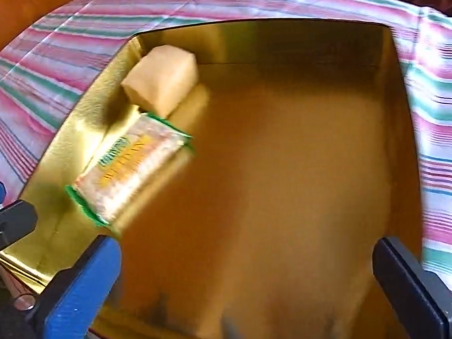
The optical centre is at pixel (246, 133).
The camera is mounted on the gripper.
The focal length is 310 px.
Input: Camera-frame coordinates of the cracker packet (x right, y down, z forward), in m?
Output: -0.088, 0.016, 0.229
